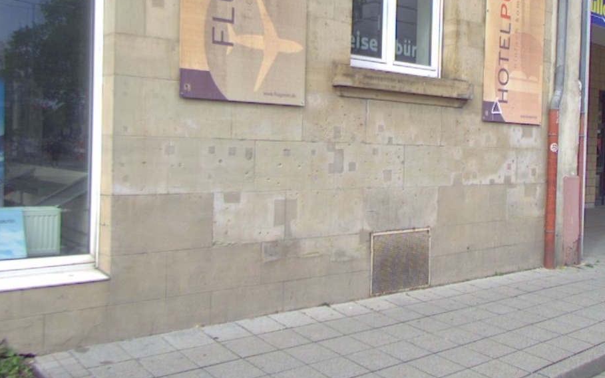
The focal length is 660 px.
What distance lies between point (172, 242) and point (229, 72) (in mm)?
1253

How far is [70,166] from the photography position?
14.7ft

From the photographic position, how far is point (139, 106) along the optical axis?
4460 millimetres

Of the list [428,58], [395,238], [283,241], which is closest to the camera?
[283,241]

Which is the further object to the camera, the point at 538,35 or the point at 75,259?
the point at 538,35

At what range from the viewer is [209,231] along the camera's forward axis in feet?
15.9

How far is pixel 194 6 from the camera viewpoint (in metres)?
4.63

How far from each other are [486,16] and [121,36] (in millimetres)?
3918

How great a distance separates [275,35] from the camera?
16.7 ft

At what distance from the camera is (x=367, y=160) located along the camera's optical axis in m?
5.76

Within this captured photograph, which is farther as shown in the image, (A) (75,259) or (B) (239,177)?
(B) (239,177)

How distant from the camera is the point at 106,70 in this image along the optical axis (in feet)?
14.6

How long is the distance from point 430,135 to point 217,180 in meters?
2.35

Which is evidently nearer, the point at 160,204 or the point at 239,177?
the point at 160,204

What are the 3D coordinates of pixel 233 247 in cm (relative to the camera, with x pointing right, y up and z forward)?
(-50, -42, 499)

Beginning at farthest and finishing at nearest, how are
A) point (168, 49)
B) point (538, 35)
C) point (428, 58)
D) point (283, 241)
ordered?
point (538, 35) > point (428, 58) > point (283, 241) > point (168, 49)

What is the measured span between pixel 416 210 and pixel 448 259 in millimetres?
706

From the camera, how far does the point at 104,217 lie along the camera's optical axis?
451 cm

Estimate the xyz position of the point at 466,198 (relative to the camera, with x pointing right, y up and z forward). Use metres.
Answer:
(1.67, -0.09, 6.63)

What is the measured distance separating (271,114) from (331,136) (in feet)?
2.10

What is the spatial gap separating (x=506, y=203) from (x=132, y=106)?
4320 mm

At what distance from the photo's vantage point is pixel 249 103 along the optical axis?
500 cm

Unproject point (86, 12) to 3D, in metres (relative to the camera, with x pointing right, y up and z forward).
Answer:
(-1.43, 1.13, 4.44)
